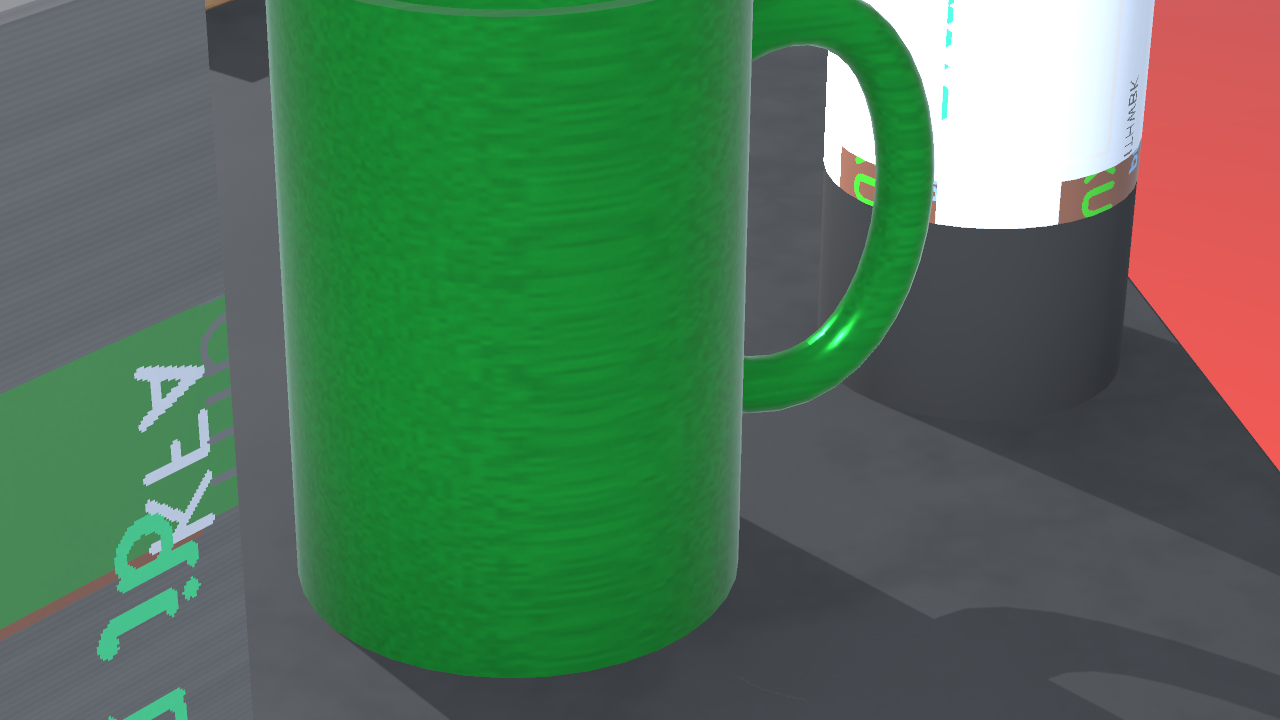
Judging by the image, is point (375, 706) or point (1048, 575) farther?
point (1048, 575)

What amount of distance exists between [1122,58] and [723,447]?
112mm

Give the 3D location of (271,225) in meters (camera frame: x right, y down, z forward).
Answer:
(-0.080, -0.029, 0.611)

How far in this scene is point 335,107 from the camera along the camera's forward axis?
420 millimetres

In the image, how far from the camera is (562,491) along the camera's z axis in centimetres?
44.0

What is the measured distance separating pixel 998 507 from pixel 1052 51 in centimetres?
8.2

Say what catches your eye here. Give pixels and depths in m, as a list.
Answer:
- mug [546,309]: 0.425 m

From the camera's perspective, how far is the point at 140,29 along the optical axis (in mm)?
255

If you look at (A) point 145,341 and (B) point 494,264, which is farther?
(B) point 494,264

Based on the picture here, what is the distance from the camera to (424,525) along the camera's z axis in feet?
1.458

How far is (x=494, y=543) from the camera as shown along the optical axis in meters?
0.443

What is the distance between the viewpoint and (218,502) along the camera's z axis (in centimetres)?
28.2

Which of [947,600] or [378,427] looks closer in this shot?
[378,427]

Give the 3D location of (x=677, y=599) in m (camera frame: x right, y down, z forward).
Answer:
(0.006, 0.039, 0.462)

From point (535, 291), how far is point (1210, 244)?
8.044 feet

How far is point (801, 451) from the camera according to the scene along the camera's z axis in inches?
20.58

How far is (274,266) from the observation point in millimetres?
593
